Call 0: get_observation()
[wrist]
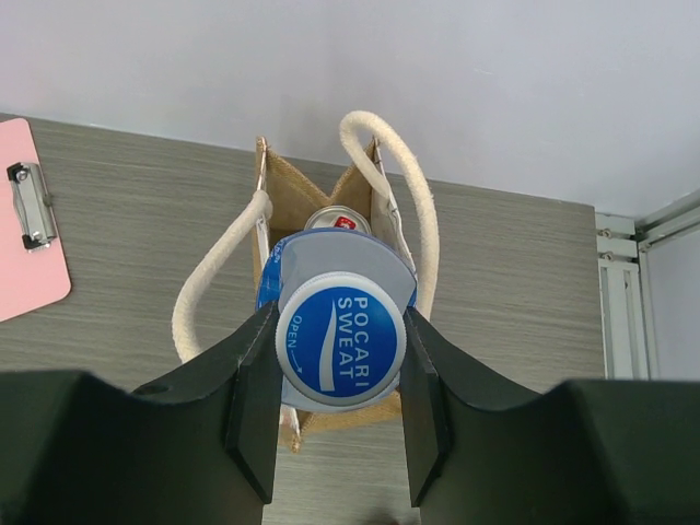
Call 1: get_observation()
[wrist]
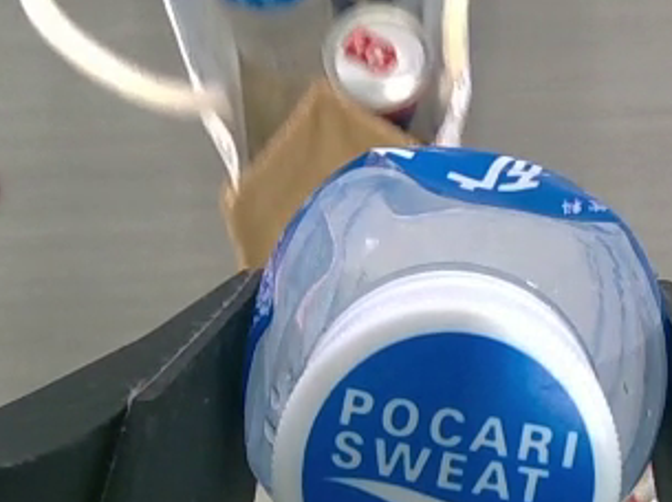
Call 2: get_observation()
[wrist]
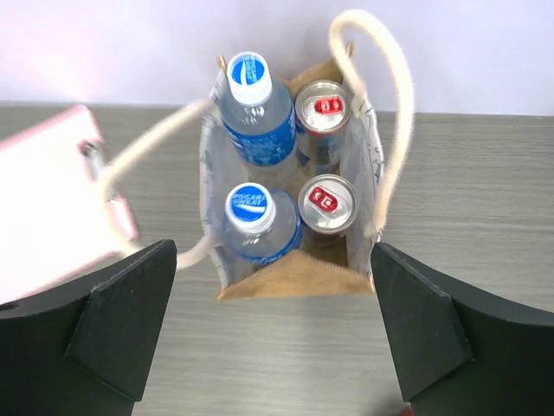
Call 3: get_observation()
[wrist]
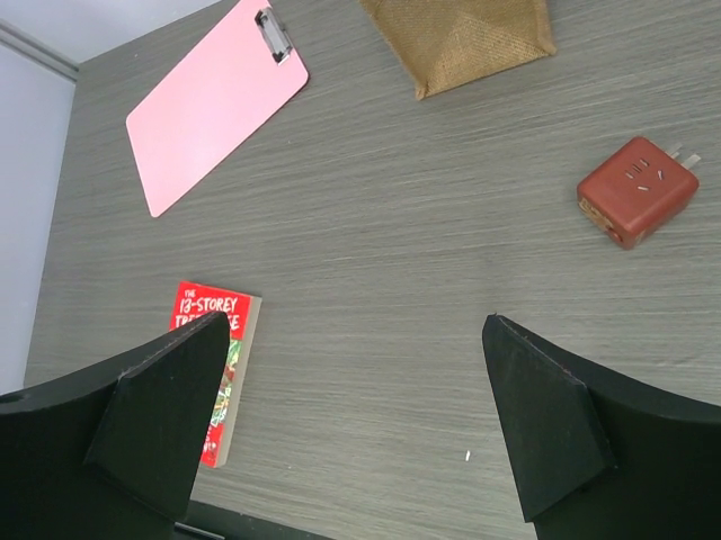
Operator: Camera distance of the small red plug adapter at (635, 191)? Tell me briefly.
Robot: Depth: 310 mm.
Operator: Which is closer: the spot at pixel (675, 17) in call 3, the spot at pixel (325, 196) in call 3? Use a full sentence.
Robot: The closer one is the spot at pixel (675, 17) in call 3.
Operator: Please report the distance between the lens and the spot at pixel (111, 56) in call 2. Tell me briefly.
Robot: 377 mm or so.
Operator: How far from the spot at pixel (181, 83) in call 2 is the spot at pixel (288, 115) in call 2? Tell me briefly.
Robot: It comes to 209 mm.
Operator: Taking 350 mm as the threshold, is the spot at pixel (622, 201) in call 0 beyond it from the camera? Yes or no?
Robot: yes
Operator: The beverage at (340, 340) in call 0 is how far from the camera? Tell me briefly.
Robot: It's about 104 mm away.
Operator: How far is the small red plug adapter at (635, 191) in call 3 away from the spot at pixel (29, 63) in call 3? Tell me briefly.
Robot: They're about 964 mm apart.
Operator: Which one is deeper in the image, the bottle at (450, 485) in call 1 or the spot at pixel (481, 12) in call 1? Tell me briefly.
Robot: The spot at pixel (481, 12) in call 1 sits farther back.
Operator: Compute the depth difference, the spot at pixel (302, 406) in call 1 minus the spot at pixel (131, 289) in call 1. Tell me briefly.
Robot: -426 mm, approximately.
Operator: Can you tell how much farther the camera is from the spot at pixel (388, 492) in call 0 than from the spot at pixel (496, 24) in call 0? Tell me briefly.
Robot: Roughly 95 mm farther from the camera.
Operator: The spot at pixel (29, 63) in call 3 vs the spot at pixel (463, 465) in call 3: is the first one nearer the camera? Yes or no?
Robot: no
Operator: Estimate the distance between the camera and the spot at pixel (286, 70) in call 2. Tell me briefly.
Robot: Depth: 383 mm.
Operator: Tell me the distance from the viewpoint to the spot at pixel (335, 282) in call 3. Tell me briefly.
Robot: That's 479 mm.
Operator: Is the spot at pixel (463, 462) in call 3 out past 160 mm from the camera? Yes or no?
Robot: yes
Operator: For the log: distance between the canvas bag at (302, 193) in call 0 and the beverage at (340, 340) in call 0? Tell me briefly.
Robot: Approximately 265 mm.
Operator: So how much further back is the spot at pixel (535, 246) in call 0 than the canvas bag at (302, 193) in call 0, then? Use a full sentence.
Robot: The spot at pixel (535, 246) in call 0 is 130 mm farther back.
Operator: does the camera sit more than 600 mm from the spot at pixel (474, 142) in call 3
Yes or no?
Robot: no
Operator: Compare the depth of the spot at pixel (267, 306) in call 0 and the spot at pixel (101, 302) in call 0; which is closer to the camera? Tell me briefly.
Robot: The spot at pixel (267, 306) in call 0 is in front.
